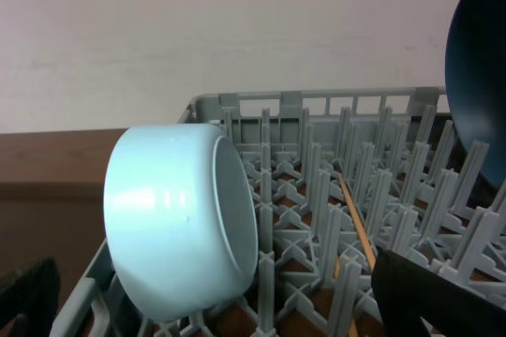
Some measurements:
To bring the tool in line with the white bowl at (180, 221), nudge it left.
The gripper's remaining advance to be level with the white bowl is 1.6 in.
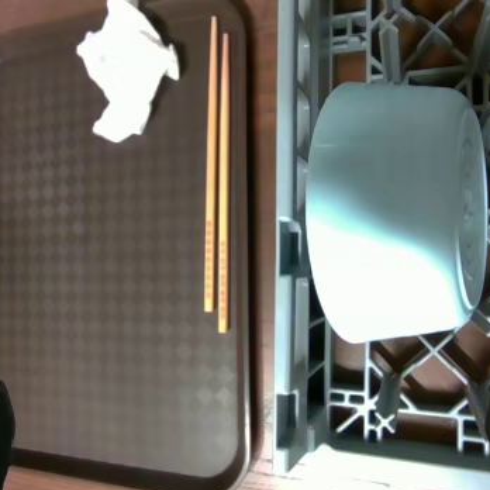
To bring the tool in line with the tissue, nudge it left.
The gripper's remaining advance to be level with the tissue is 13.4 in.
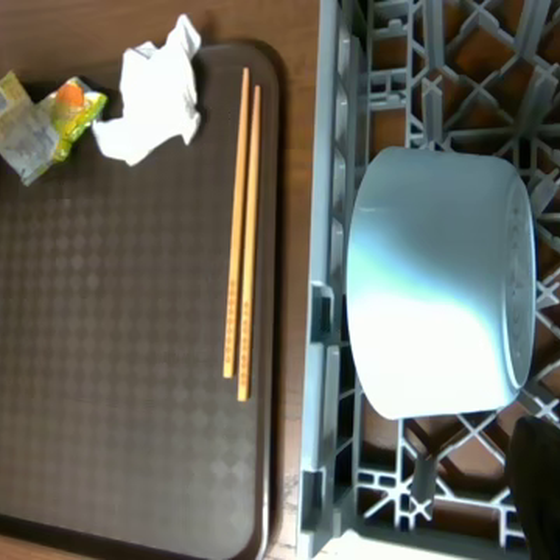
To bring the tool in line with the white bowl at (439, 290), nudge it right.
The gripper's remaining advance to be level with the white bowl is 3.1 in.
